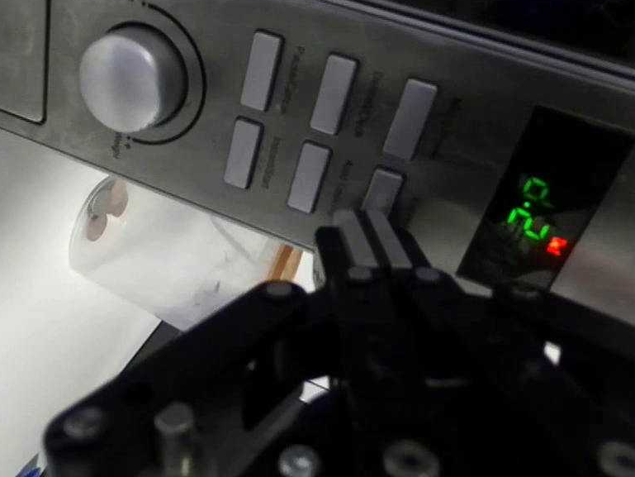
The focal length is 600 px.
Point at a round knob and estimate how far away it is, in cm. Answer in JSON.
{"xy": [130, 78], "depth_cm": 18.4}
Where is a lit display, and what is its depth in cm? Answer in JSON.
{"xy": [543, 201], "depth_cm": 16.4}
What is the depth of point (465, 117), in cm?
16.2
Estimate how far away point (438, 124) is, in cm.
16.6
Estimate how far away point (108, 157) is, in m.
0.217
